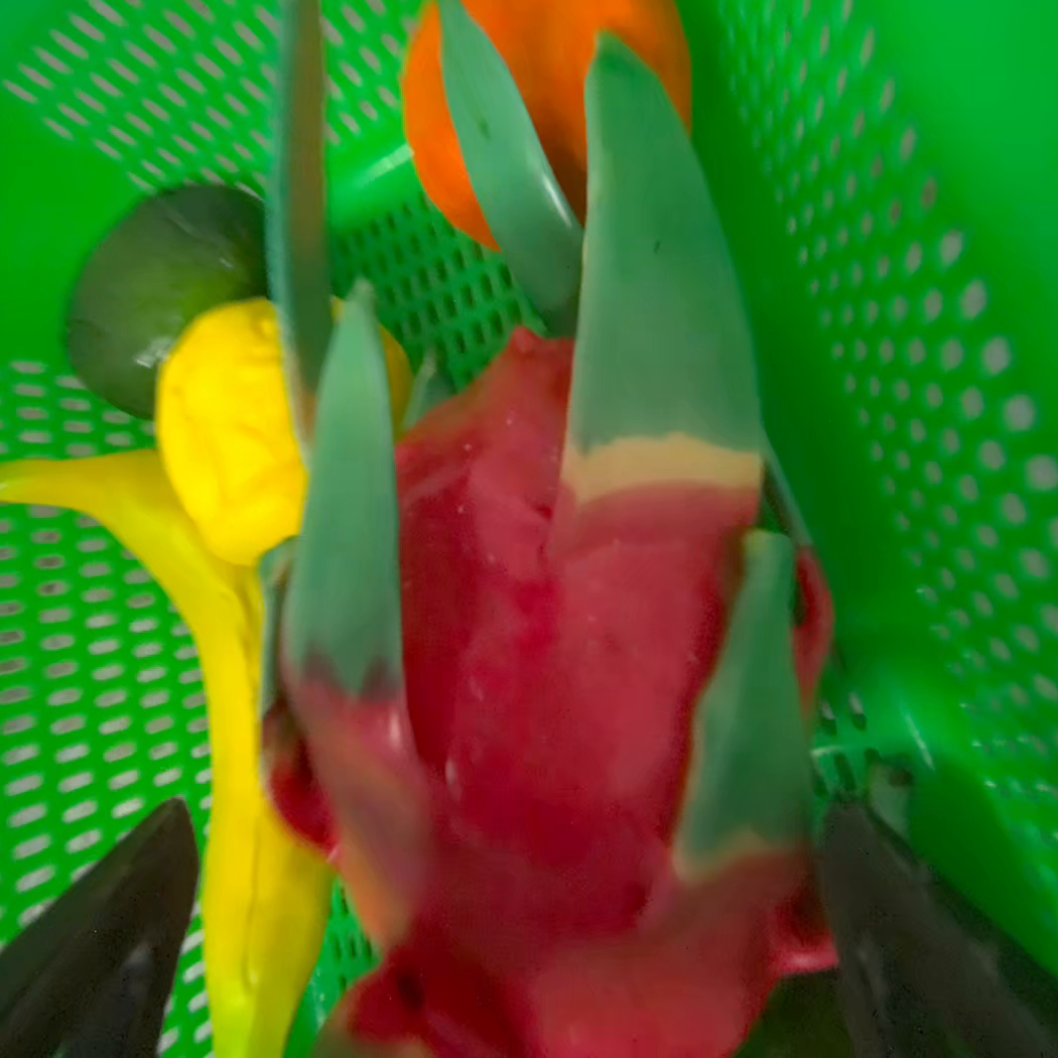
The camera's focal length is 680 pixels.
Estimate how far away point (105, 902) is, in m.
0.07
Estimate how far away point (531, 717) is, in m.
0.10
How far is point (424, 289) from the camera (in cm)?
21.3
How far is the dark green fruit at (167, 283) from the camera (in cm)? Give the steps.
True size ≈ 7.2 cm
Edges: (80, 379), (249, 195)
Size in the image = √((249 − 80)² + (379 − 195)²) = 250 px
Depth = focal length × true size ÷ size in the image = 680 × 7.2 ÷ 250 = 19.6 cm
